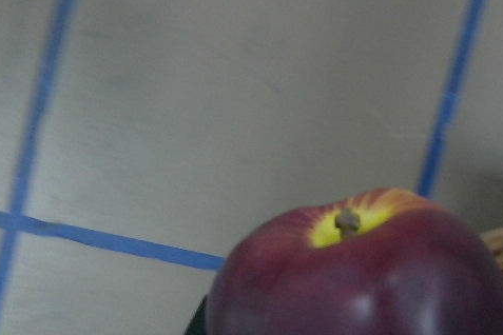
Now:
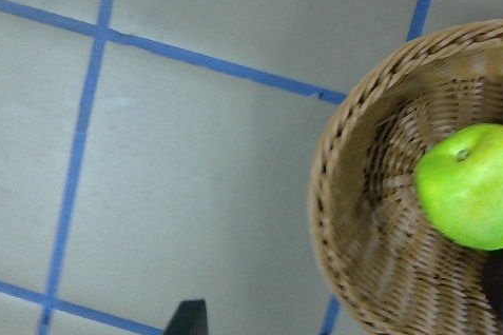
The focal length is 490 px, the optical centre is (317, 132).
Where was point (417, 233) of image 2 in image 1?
out of view
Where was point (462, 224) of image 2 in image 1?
out of view
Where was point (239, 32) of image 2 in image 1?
[202, 213]
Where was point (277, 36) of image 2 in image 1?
[251, 217]
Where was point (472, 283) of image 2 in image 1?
out of view
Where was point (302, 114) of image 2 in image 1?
hidden
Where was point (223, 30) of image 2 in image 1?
[179, 212]
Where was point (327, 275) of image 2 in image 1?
out of view
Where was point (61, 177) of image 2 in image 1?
out of view
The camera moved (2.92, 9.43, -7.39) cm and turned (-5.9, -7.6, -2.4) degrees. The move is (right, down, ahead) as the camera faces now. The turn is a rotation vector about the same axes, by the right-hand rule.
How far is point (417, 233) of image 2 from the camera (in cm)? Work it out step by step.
In image 1: out of view, so can't triangulate
Depth ≈ 38.1 cm
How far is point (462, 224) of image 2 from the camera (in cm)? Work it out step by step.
In image 1: out of view, so can't triangulate
Depth ≈ 30.3 cm
